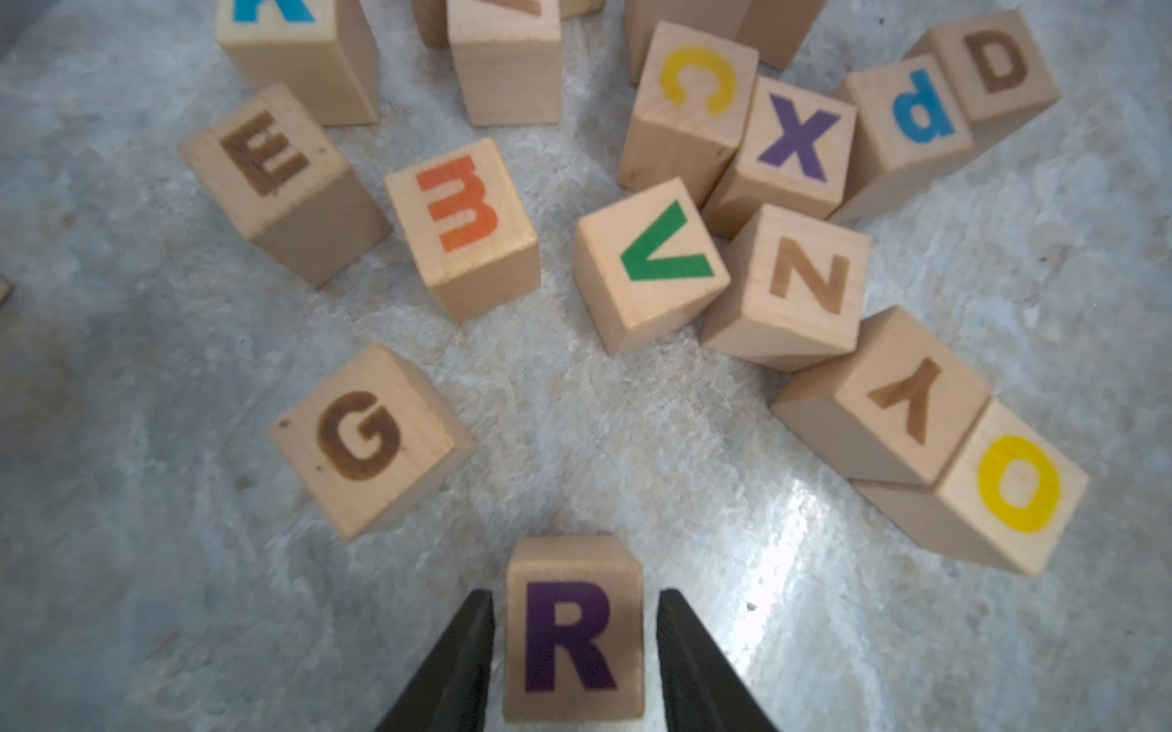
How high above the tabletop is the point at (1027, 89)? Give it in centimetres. 3.0 cm
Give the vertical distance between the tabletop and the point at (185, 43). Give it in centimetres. 0.0 cm
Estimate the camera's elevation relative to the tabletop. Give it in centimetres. 12.3 cm
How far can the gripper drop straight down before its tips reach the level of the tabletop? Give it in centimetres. 2.1 cm
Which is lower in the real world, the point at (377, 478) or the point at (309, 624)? the point at (309, 624)
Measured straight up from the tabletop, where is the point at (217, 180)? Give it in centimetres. 2.9 cm
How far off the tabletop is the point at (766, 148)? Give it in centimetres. 2.9 cm
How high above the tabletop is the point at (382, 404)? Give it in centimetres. 2.9 cm
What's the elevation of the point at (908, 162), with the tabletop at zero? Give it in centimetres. 2.9 cm
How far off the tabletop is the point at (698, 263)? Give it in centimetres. 3.0 cm
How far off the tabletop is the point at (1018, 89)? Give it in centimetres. 3.0 cm
